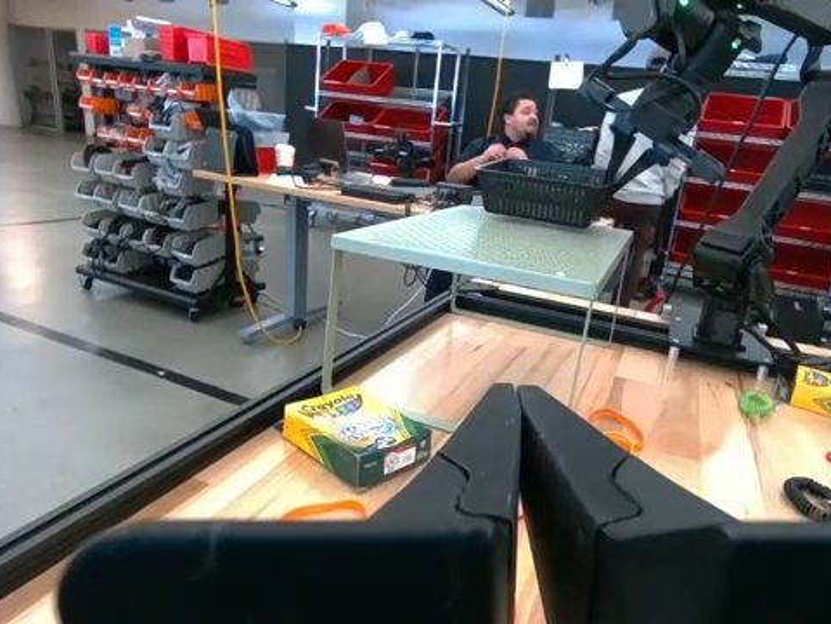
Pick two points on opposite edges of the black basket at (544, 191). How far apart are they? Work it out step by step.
Physical size ≈ 14.2 cm
Opposite edges: (480, 182), (603, 200)
Size in the image = sqrt((603 - 480)^2 + (200 - 182)^2) = 124 px
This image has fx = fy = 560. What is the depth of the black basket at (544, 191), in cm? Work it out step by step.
Depth = focal length * physical size / size in the image = 560 * 14.2 / 124 = 64.1 cm
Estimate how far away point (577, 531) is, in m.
0.07
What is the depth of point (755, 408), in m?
0.59
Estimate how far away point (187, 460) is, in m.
0.39
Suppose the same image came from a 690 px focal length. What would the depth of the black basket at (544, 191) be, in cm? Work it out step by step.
Depth = focal length * physical size / size in the image = 690 * 14.2 / 124 = 79.0 cm
